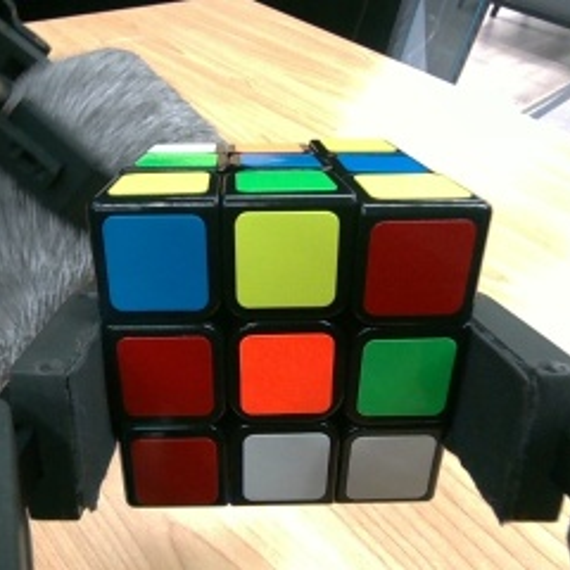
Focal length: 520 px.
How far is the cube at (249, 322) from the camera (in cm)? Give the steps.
Real size: about 5.7 cm
Edge pixels: (103, 326), (468, 318)
Apparent size = sqrt((468 - 103)^2 + (326 - 318)^2) = 365 px
Depth = focal length * real size / apparent size = 520 * 5.7 / 365 = 8.1 cm
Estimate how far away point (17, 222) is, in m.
0.21
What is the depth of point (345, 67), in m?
0.50
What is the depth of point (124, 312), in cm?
7.9
